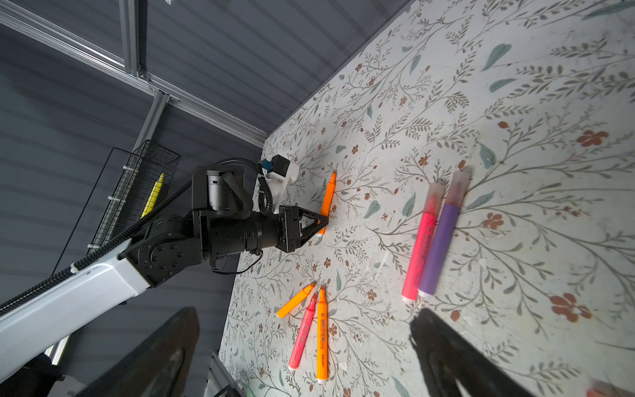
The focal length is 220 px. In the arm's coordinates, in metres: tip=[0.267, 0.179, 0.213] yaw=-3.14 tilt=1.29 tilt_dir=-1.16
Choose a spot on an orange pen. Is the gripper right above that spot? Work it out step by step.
Orange pen: at (329, 193)
Where the gripper would land: (489, 339)
Gap right in the picture ≈ -0.165 m
Gap up in the picture ≈ 0.231 m
Picture right, in the arm's axes = (cos(yaw), sin(yaw)) = (cos(-3.14), sin(-3.14)) = (-1.000, -0.002)
Picture up, in the arm's axes = (-sin(yaw), cos(yaw)) = (0.002, -1.000)
Move = gap right × picture right + gap up × picture up = -0.165 × (-1.000, -0.002) + 0.231 × (0.002, -1.000) = (0.165, -0.231) m
Goal = tip + move = (0.267, 0.179) + (0.165, -0.231) = (0.432, -0.052) m
Distance to move = √(0.165² + (-0.231)²) = 0.284 m
Lined up (within 0.02 m)? 0.284 ≥ 0.02, so no
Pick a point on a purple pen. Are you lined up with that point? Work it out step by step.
Purple pen: at (448, 217)
Where the gripper would land: (489, 339)
Gap right in the picture ≈ 0.010 m, ignoring height (the point only appears left of the landing spot because of the viewpoint)
Gap up in the picture ≈ 0.104 m
Picture right, in the arm's axes = (cos(yaw), sin(yaw)) = (cos(-3.14), sin(-3.14)) = (-1.000, -0.002)
Picture up, in the arm's axes = (-sin(yaw), cos(yaw)) = (0.002, -1.000)
Move = gap right × picture right + gap up × picture up = 0.010 × (-1.000, -0.002) + 0.104 × (0.002, -1.000) = (-0.010, -0.104) m
Goal = tip + move = (0.267, 0.179) + (-0.010, -0.104) = (0.257, 0.075) m
Distance to move = √((-0.010)² + (-0.104)²) = 0.104 m
Lined up (within 0.02 m)? 0.104 ≥ 0.02, so no
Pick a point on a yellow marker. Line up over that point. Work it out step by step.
Yellow marker: at (305, 291)
Where the gripper would land: (489, 339)
Gap right in the picture ≈ -0.253 m
Gap up in the picture ≈ 0.082 m
Picture right, in the arm's axes = (cos(yaw), sin(yaw)) = (cos(-3.14), sin(-3.14)) = (-1.000, -0.002)
Picture up, in the arm's axes = (-sin(yaw), cos(yaw)) = (0.002, -1.000)
Move = gap right × picture right + gap up × picture up = -0.253 × (-1.000, -0.002) + 0.082 × (0.002, -1.000) = (0.253, -0.081) m
Goal = tip + move = (0.267, 0.179) + (0.253, -0.081) = (0.520, 0.098) m
Distance to move = √(0.253² + (-0.081)²) = 0.266 m
Lined up already (within 0.02 m)? 0.266 ≥ 0.02, so no
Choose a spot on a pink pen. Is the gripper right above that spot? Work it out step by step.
Pink pen: at (307, 320)
Where the gripper would land: (489, 339)
Gap right in the picture ≈ -0.250 m
Gap up in the picture ≈ 0.038 m
Picture right, in the arm's axes = (cos(yaw), sin(yaw)) = (cos(-3.14), sin(-3.14)) = (-1.000, -0.002)
Picture up, in the arm's axes = (-sin(yaw), cos(yaw)) = (0.002, -1.000)
Move = gap right × picture right + gap up × picture up = -0.250 × (-1.000, -0.002) + 0.038 × (0.002, -1.000) = (0.250, -0.037) m
Goal = tip + move = (0.267, 0.179) + (0.250, -0.037) = (0.517, 0.142) m
Distance to move = √(0.250² + (-0.037)²) = 0.253 m
Lined up (within 0.02 m)? 0.253 ≥ 0.02, so no
